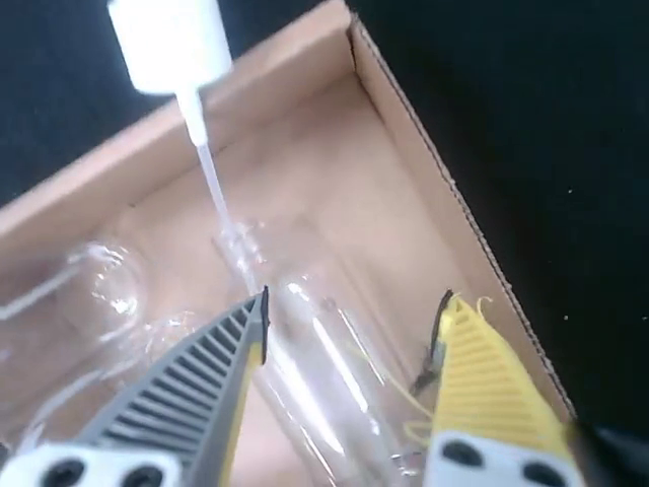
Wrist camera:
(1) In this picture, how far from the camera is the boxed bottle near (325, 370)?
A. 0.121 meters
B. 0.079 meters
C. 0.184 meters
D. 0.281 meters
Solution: C
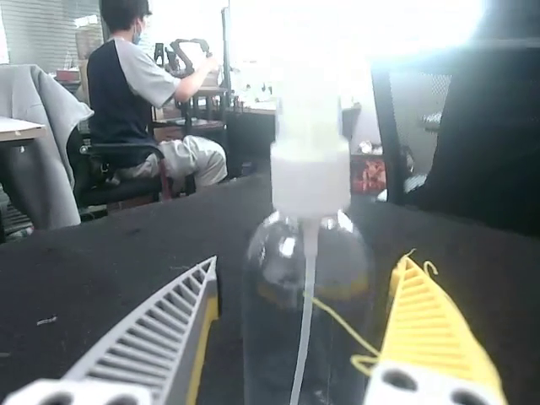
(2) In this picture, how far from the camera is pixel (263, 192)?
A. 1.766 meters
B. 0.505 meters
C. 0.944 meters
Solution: B
